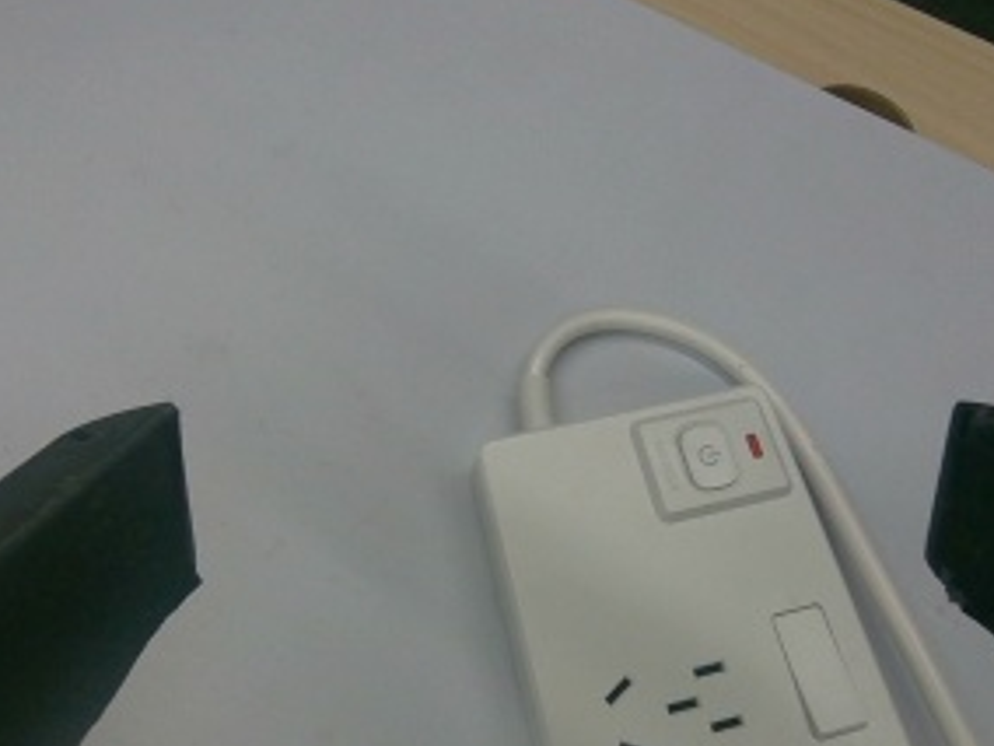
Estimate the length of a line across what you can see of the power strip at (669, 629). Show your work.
Physical size ≈ 8.5 cm
Edges: (520, 664), (844, 589)
Size in pixels = √((844 - 520)² + (664 - 589)²) = 333 px
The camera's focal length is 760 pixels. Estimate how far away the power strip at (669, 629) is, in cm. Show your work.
Depth = focal length · physical size / size in pixels = 760 · 8.5 / 333 = 19.4 cm
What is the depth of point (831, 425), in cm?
23.8
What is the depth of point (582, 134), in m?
0.283
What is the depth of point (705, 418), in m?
0.210
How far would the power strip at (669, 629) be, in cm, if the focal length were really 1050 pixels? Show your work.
Depth = focal length · physical size / size in pixels = 1050 · 8.5 / 333 = 26.8 cm
